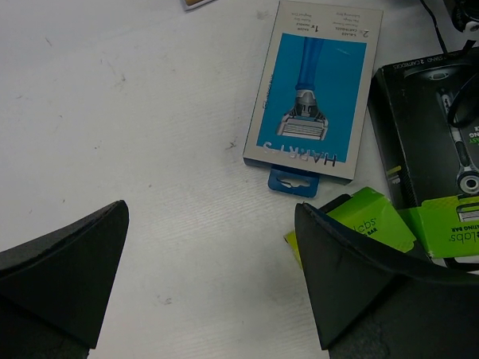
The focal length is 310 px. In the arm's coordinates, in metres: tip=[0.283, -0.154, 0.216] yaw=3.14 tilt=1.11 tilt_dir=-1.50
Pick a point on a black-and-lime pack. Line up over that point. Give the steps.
Black-and-lime pack: pixel (425, 98)
Where the gripper would land: (246, 227)
Offset right in the picture ~ 0.172 m
Offset up in the picture ~ 0.114 m
Picture right, in the arm's axes = (cos(yaw), sin(yaw)) = (cos(3.14), sin(3.14)) = (-1.000, 0.002)
Picture up, in the arm's axes = (-sin(yaw), cos(yaw)) = (-0.002, -1.000)
Move = offset right * picture right + offset up * picture up = 0.172 * (-1.000, 0.002) + 0.114 * (-0.002, -1.000) = (-0.172, -0.114) m
Goal = tip + move = (0.283, -0.154) + (-0.172, -0.114) = (0.111, -0.268) m
Length of the move = sqrt((-0.172)**2 + (-0.114)**2) = 0.206 m
Already lined up (within 0.02 m)? 0.206 >= 0.02, so no
